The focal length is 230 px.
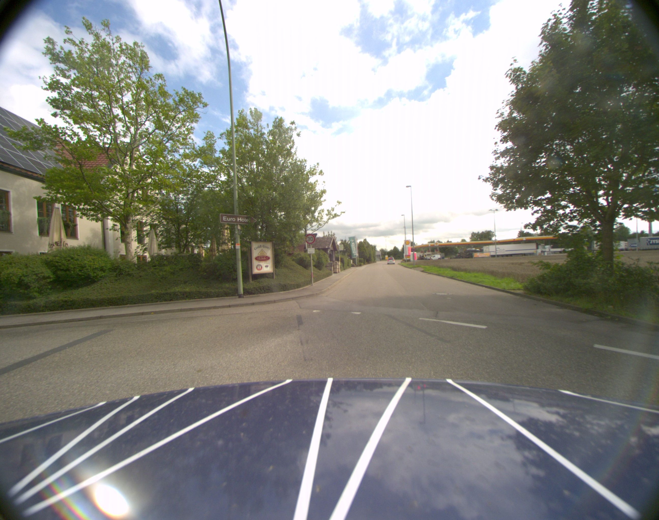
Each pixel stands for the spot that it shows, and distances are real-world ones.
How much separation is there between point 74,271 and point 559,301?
16.0 metres

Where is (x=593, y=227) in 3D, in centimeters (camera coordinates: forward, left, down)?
(793, -899, -119)

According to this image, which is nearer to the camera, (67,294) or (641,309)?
(641,309)

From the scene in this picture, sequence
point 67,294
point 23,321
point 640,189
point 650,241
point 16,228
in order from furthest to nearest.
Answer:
point 650,241
point 16,228
point 67,294
point 23,321
point 640,189

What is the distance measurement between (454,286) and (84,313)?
54.8 ft

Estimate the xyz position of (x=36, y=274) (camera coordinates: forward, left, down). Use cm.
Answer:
(719, 913, 38)

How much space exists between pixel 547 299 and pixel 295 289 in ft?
32.2

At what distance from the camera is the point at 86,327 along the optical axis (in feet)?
20.8

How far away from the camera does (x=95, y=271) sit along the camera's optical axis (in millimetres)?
7996

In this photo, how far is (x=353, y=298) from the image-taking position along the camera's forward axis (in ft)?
34.0

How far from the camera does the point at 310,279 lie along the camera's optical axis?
13493mm

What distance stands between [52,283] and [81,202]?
6.19 metres

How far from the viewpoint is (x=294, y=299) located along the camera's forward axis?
9.33 metres

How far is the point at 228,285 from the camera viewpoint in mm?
9592

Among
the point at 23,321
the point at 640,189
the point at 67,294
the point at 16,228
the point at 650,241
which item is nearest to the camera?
the point at 640,189

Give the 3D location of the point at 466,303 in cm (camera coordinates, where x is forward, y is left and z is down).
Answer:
(881, -516, 155)

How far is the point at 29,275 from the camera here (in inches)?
280

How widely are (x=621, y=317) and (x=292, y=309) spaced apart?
9.01m

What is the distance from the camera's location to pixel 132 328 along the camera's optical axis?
20.4ft

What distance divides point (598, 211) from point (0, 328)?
1754 cm

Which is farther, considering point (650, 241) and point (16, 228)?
point (650, 241)

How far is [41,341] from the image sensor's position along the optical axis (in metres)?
5.27

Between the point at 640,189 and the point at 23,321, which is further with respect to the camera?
the point at 23,321
